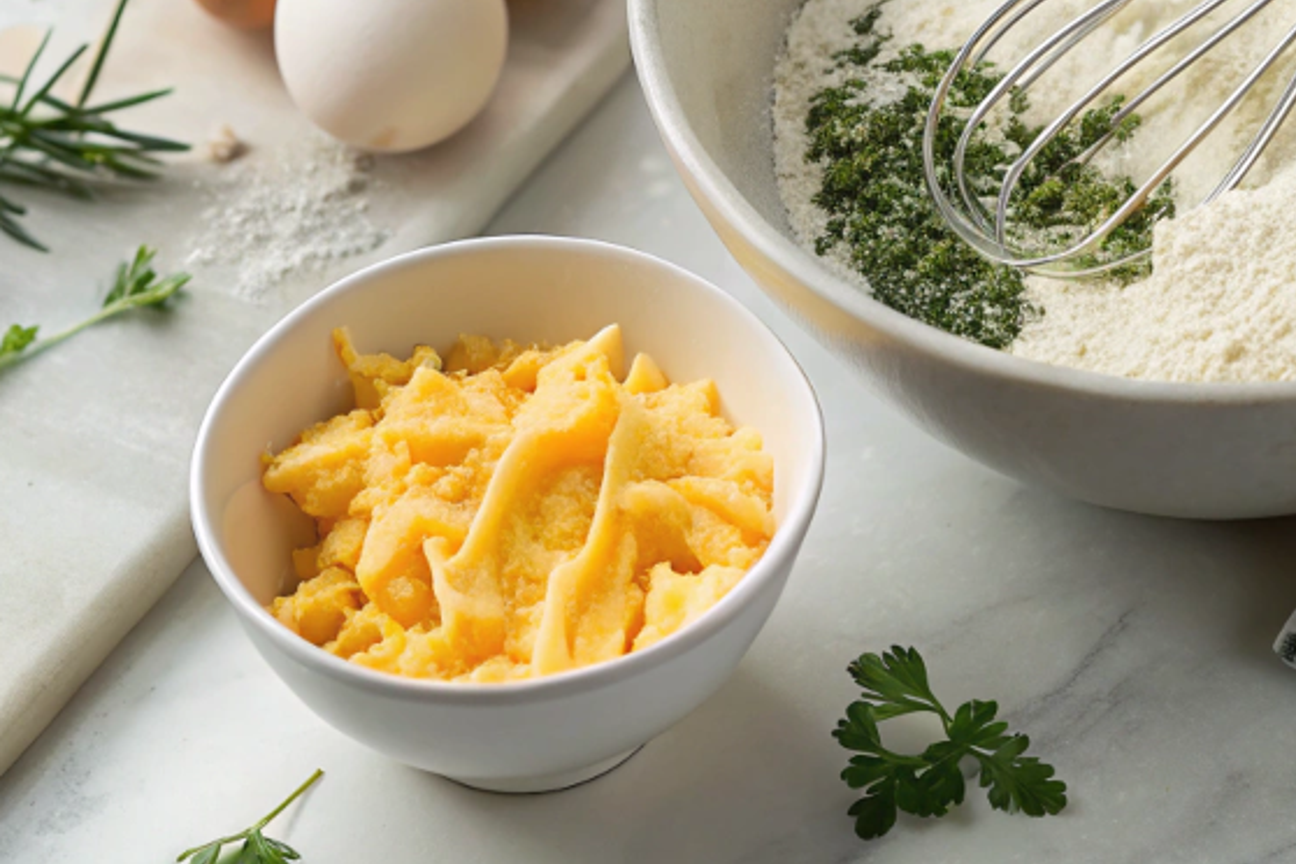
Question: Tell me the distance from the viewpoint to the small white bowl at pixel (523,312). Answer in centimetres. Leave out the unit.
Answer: 59.7

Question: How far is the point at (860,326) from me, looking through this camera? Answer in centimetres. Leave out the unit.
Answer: 54.9

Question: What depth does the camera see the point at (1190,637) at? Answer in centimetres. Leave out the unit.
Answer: 59.6

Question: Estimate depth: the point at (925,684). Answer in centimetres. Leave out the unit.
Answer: 57.8

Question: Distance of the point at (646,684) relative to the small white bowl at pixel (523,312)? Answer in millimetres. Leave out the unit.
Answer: 88

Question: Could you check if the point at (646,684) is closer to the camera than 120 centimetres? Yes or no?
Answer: yes

